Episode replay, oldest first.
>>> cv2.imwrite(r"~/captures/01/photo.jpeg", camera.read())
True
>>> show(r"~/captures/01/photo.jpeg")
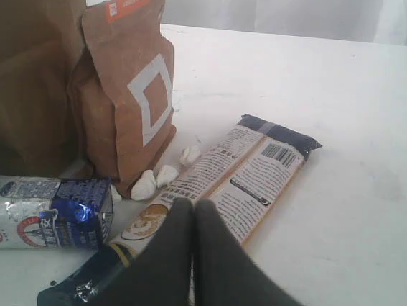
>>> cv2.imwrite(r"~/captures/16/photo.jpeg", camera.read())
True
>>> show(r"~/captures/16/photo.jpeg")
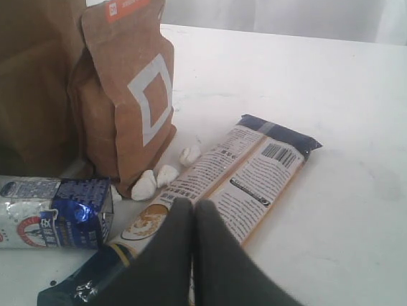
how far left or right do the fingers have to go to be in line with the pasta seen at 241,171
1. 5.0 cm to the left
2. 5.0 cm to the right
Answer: 2
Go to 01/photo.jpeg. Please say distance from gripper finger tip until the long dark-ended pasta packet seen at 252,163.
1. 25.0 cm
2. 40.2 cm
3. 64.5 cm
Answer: 1
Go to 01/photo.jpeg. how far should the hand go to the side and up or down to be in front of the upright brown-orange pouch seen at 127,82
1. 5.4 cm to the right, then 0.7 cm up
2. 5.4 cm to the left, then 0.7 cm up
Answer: 2
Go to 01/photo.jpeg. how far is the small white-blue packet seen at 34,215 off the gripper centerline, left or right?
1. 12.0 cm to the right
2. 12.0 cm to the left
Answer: 2
